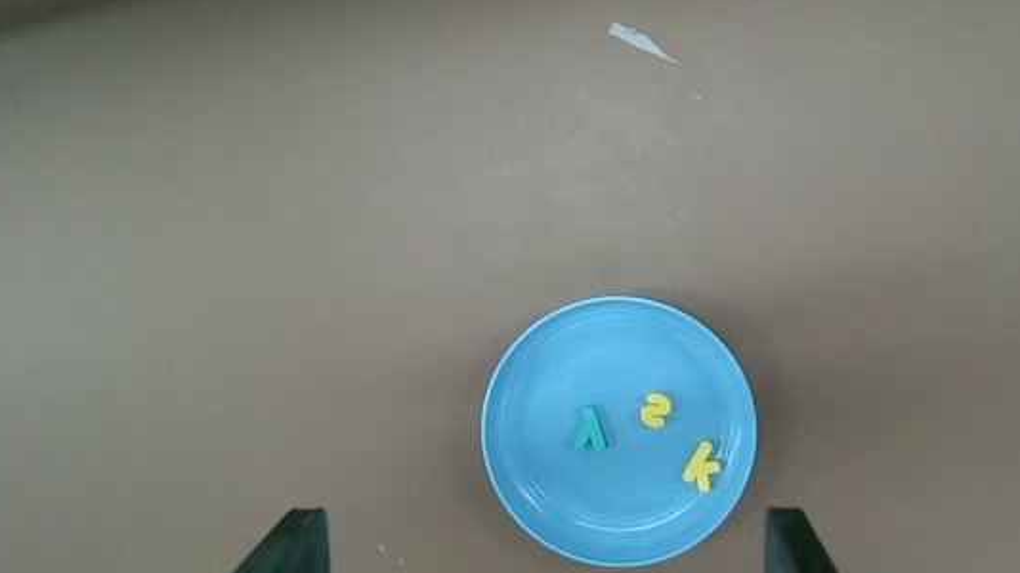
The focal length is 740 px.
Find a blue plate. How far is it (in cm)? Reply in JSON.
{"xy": [617, 505], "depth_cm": 55.1}
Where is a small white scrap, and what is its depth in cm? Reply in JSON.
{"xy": [635, 37], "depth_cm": 54.9}
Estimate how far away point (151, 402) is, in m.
0.57
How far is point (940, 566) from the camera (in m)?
0.55
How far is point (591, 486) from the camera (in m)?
0.55
